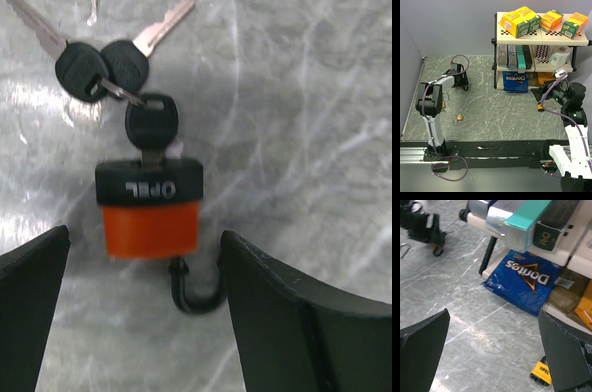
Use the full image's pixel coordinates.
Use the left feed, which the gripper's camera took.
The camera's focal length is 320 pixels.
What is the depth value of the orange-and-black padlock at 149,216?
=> 13.5 centimeters
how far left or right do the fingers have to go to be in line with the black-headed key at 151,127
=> right 0.3 centimeters
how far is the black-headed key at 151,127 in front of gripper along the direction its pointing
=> 2.7 centimeters
